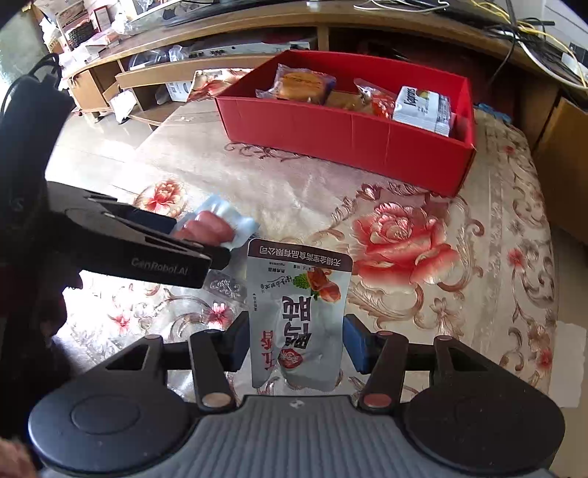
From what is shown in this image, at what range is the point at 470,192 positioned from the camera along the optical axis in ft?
0.795

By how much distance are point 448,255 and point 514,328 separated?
9.1 centimetres

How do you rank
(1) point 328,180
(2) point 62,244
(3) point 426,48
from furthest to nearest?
(3) point 426,48 > (1) point 328,180 > (2) point 62,244

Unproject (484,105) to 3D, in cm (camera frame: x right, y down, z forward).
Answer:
(31.6, -25.2, 33.0)

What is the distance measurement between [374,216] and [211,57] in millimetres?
472

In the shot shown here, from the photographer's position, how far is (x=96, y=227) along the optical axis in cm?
10.1

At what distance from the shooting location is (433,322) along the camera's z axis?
189 mm

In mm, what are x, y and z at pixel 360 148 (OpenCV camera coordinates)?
(62, -104, 248)

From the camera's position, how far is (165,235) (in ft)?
0.476

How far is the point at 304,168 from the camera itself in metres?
0.283

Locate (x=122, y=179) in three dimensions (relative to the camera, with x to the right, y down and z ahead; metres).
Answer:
(-0.248, -0.108, 0.322)

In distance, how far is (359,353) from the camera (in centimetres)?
10.3

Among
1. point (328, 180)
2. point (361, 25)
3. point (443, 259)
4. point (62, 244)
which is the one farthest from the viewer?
point (361, 25)

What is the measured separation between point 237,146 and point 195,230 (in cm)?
15.0

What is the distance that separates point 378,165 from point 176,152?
0.263 meters

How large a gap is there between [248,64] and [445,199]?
40.9 cm

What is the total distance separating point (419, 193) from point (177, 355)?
25.2 centimetres

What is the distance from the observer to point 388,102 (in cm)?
25.8

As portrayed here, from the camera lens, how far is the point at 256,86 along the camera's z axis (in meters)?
0.316

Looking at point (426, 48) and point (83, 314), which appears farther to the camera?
point (426, 48)

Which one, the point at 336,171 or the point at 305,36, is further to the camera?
the point at 305,36

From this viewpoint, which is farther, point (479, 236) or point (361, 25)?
point (361, 25)

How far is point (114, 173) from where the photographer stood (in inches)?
31.22
